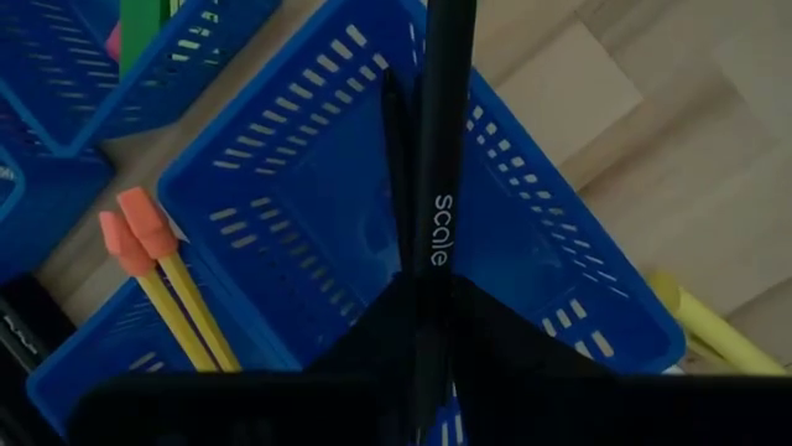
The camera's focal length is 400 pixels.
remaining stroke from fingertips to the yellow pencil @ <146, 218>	1in
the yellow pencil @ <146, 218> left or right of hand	Left
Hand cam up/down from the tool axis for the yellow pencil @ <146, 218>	Up
